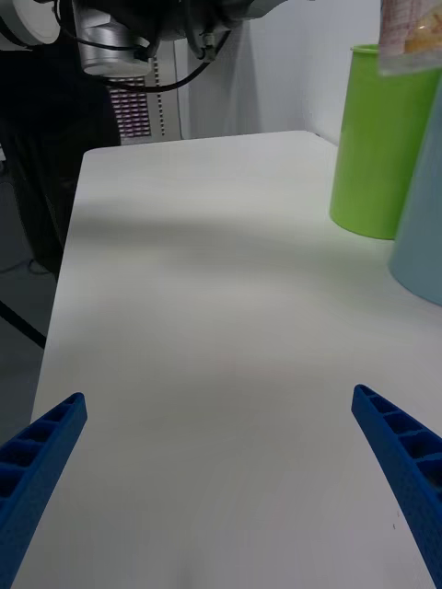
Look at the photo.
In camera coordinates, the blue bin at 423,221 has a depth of 36 centimetres.
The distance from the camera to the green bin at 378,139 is 44 centimetres.
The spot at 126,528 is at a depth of 21 centimetres.
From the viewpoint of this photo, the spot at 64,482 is 23 centimetres away.
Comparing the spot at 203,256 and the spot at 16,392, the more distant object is the spot at 16,392.
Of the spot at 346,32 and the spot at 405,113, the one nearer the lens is the spot at 405,113.
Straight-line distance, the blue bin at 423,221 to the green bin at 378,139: 15 centimetres.
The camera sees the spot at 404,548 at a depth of 20 centimetres.
